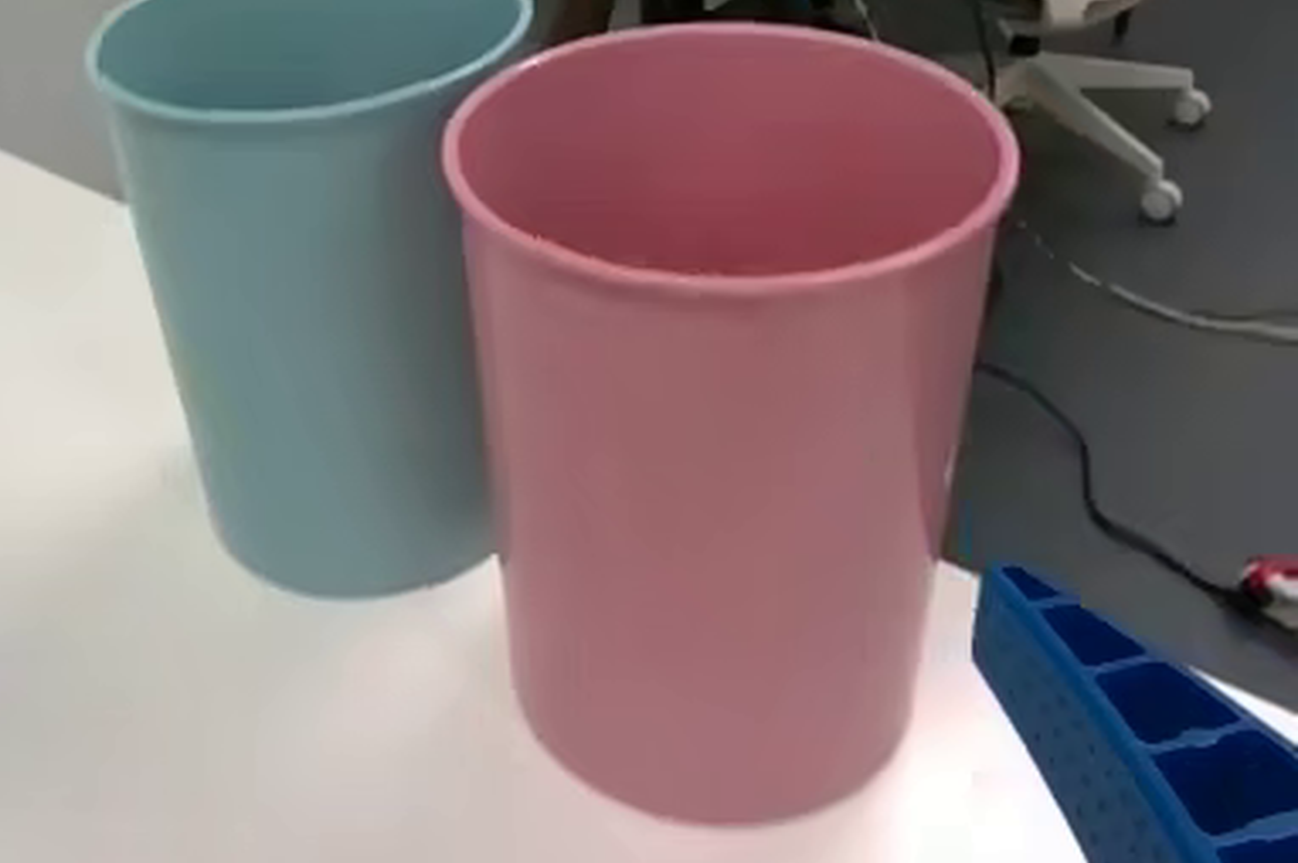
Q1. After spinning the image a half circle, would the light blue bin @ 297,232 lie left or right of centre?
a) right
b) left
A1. a) right

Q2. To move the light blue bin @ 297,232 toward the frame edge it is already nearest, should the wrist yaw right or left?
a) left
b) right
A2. b) right

